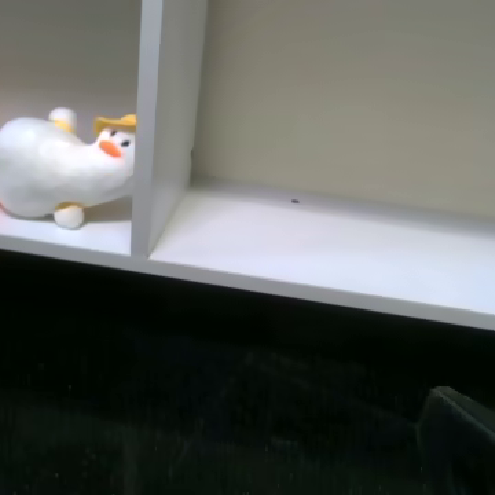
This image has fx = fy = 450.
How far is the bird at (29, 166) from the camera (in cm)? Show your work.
Real span ~ 7.6 cm
Opposite edges: (24, 216), (34, 118)
Apparent span = sqrt((34 - 24)**2 + (216 - 118)**2) = 99 px
Depth = focal length * real span / apparent span = 450 * 7.6 / 99 = 34.5 cm
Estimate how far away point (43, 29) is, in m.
0.408
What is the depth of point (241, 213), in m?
0.401
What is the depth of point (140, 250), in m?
0.317
